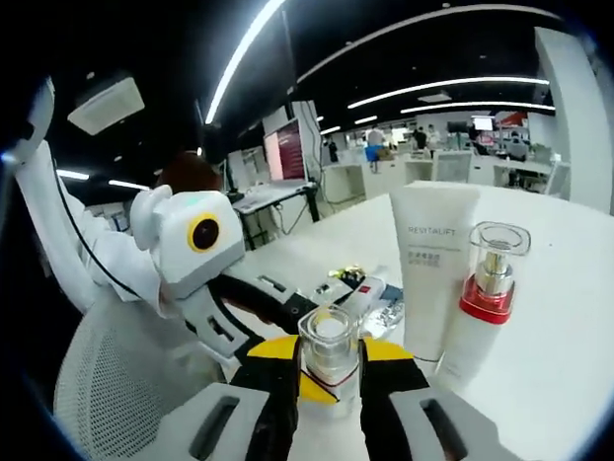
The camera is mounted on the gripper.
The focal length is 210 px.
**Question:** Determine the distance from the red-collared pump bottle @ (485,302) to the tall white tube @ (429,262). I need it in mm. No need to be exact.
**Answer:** 48mm

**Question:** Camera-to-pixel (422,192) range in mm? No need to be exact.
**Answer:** 115mm

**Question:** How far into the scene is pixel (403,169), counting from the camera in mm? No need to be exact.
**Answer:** 2385mm

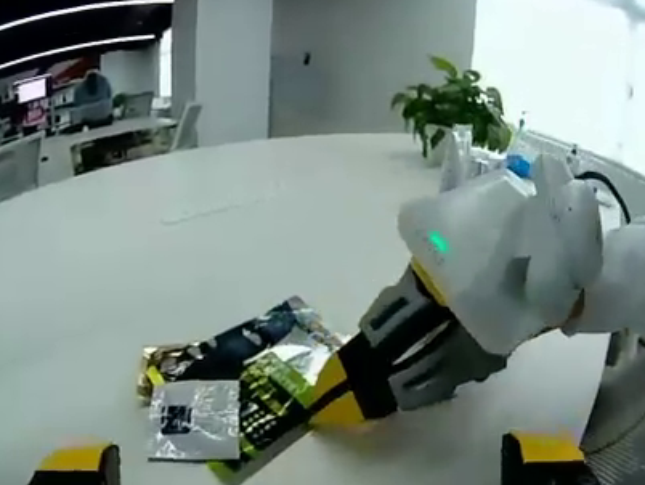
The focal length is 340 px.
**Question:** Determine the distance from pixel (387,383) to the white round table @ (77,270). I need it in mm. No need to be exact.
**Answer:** 407mm

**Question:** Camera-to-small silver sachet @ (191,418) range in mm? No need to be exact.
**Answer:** 195mm

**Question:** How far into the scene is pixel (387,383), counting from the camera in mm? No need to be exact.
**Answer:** 179mm

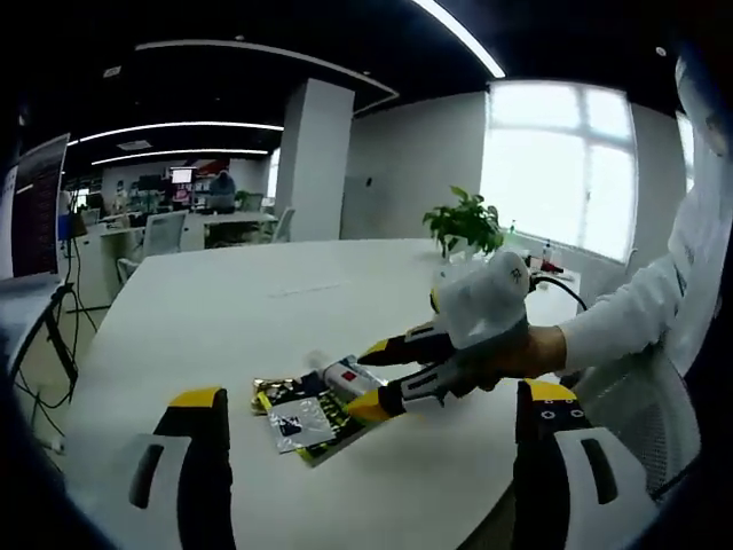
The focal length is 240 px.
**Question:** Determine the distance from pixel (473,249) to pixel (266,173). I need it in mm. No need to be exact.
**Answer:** 6002mm

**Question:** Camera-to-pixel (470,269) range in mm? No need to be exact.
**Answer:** 169mm

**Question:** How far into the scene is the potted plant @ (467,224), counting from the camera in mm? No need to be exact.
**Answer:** 1004mm

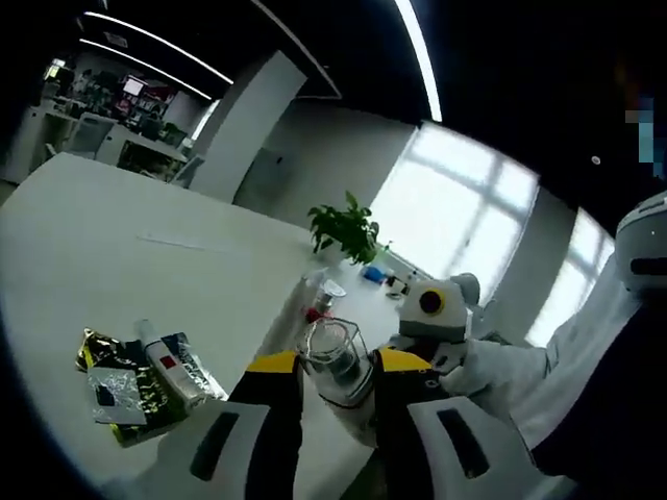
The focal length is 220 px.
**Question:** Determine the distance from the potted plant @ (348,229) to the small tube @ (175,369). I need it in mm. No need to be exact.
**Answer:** 948mm

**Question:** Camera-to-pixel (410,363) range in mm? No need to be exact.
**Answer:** 82mm

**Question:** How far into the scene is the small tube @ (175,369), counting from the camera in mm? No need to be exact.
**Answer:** 156mm

